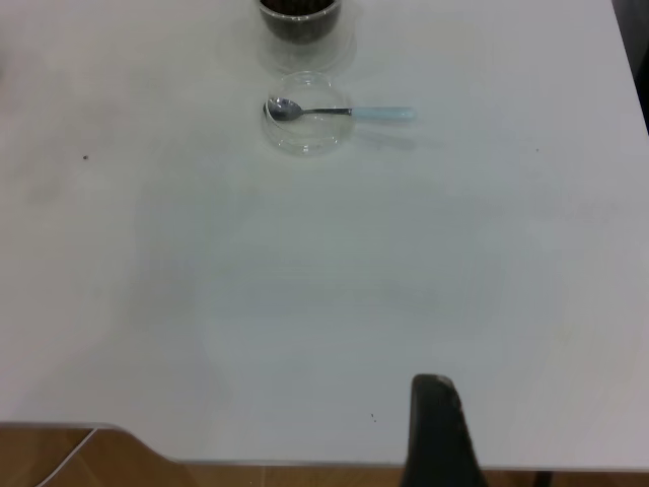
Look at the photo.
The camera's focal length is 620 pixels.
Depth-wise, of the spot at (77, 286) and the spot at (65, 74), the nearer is the spot at (77, 286).
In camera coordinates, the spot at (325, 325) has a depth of 19.2in.
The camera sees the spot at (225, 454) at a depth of 17.6in.
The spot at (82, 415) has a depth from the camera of 18.3in.
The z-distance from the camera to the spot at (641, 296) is 19.1in.
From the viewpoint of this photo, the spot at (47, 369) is 19.0in away.
